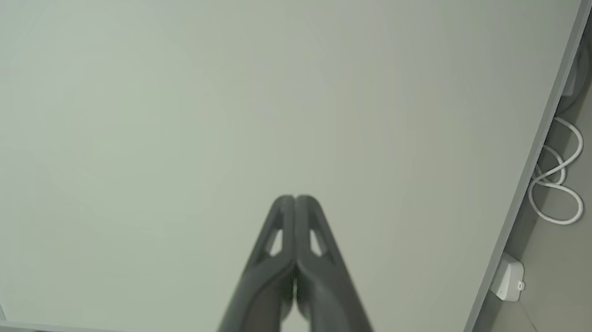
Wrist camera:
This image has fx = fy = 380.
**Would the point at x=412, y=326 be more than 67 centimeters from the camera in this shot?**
yes

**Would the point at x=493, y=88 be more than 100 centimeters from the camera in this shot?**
no

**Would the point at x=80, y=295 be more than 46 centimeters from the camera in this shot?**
yes

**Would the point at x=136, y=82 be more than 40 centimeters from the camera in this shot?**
yes

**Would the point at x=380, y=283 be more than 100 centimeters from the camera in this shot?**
no

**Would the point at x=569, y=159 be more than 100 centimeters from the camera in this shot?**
no

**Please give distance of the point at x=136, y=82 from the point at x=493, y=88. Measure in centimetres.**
about 62.1 centimeters

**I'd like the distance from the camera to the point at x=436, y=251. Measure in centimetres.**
about 80.9 centimeters

